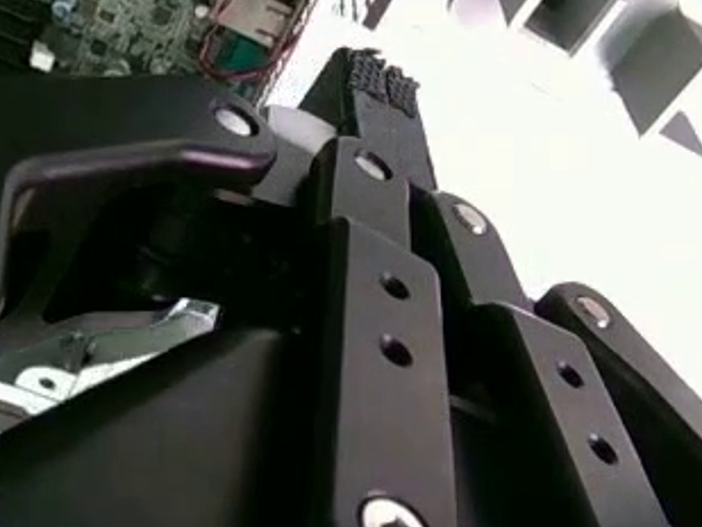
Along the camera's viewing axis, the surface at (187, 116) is 11.4 cm out.
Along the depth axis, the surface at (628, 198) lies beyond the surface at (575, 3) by 8.6 cm.
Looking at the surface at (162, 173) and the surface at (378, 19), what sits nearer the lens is the surface at (162, 173).
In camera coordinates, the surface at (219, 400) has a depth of 8.4 cm.
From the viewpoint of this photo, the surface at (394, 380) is 8.7 cm away.
